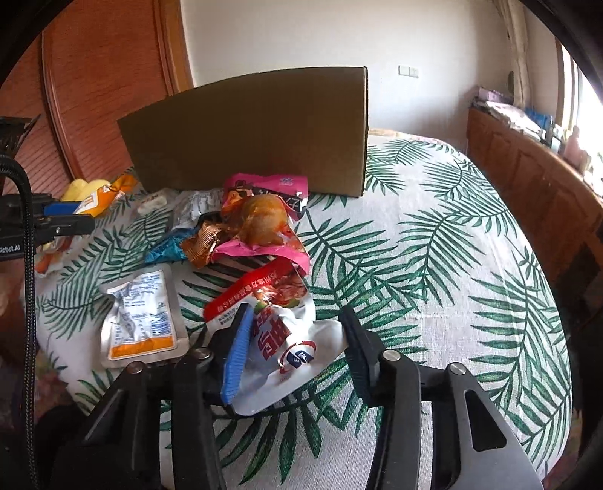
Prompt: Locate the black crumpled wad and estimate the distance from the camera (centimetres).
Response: not in this picture

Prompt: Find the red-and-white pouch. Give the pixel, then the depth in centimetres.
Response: (279, 323), 10 centimetres

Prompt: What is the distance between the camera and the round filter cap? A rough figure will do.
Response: not in the image

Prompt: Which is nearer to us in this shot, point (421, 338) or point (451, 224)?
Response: point (421, 338)

